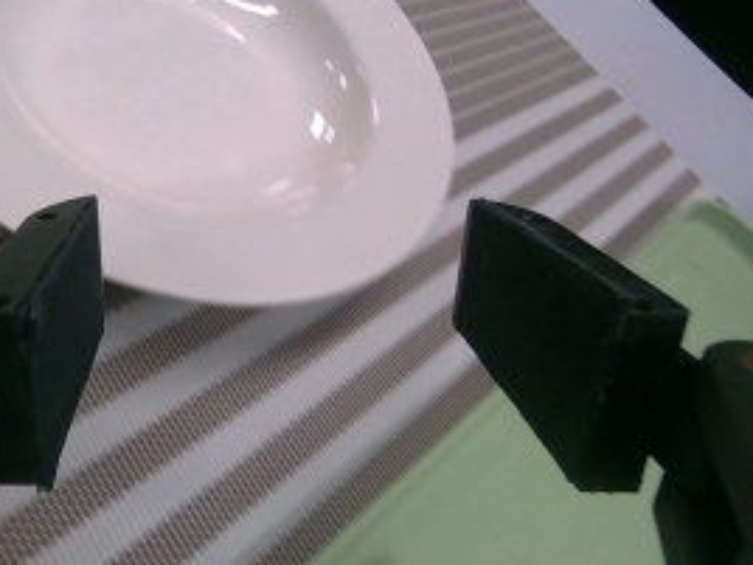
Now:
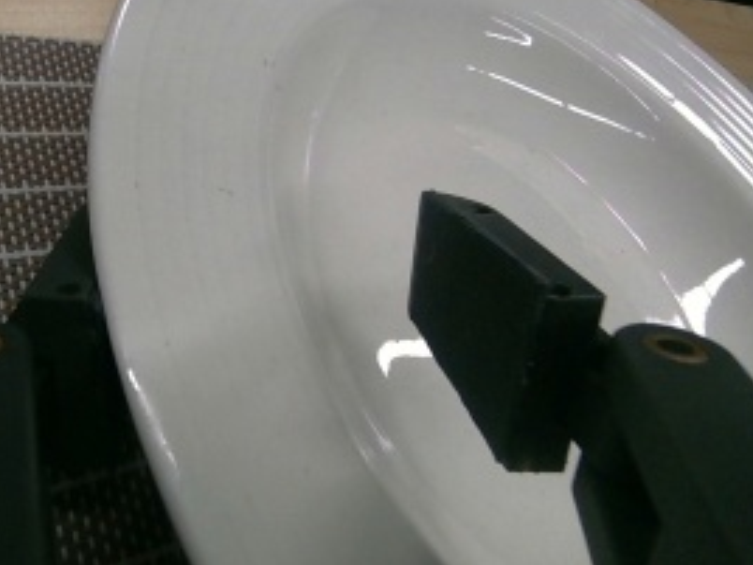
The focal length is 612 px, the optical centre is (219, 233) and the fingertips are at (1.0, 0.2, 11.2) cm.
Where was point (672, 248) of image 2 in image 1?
[271, 34]
